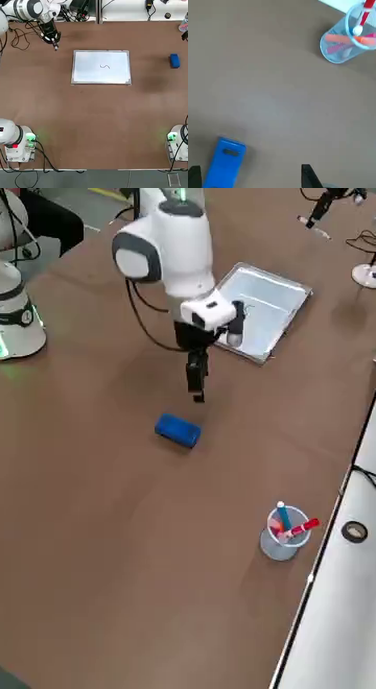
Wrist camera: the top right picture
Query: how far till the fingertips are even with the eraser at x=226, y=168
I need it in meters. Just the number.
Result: 0.150
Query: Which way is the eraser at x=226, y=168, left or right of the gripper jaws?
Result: left
